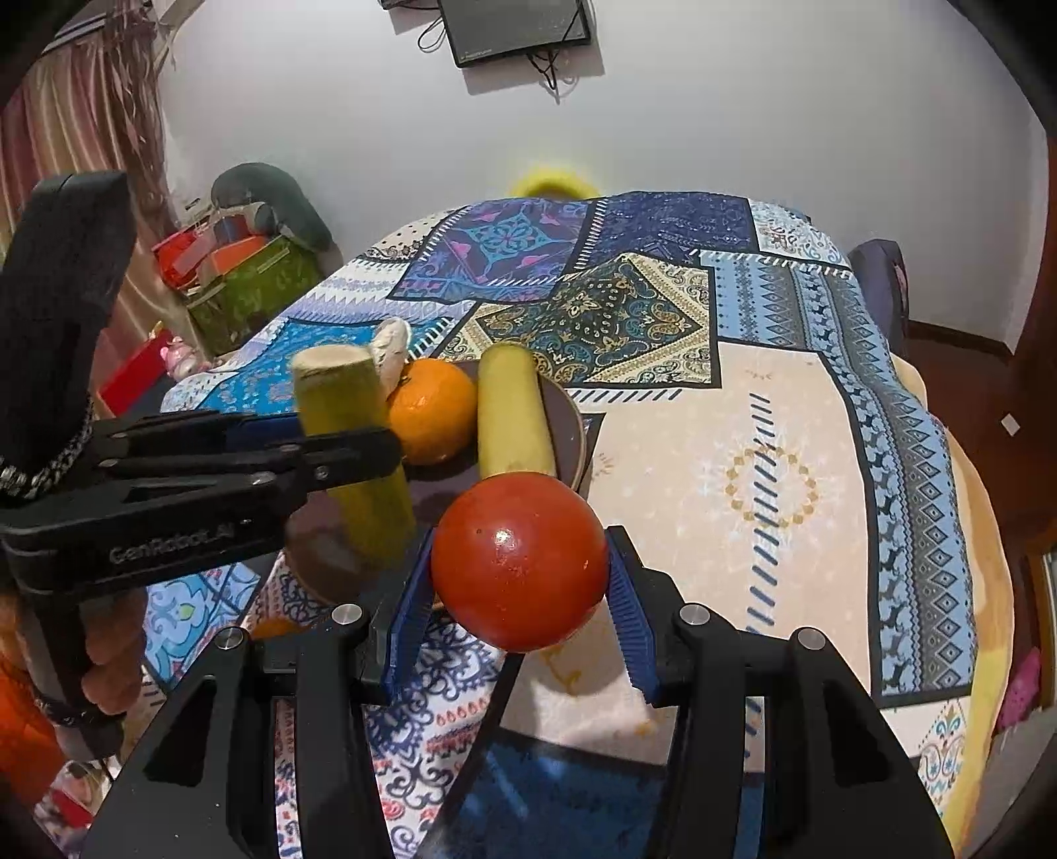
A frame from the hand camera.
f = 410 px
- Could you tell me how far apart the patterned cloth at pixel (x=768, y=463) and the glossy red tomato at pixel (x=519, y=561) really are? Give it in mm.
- Best guess: 173 millimetres.
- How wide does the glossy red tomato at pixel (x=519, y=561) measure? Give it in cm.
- The glossy red tomato at pixel (x=519, y=561): about 4.4 centimetres.
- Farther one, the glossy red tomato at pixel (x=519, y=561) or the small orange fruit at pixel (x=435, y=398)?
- The small orange fruit is further away.
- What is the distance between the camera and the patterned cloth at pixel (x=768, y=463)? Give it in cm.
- The camera is 19.3 centimetres from the patterned cloth at pixel (x=768, y=463).
